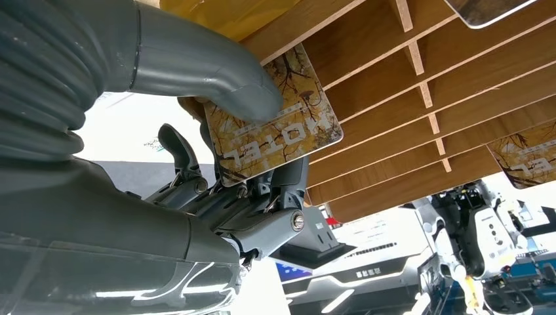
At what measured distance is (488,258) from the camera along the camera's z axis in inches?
65.88

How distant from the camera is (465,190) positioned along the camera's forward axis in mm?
1836

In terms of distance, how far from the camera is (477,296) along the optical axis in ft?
5.57

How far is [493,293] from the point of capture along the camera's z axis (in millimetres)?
1723
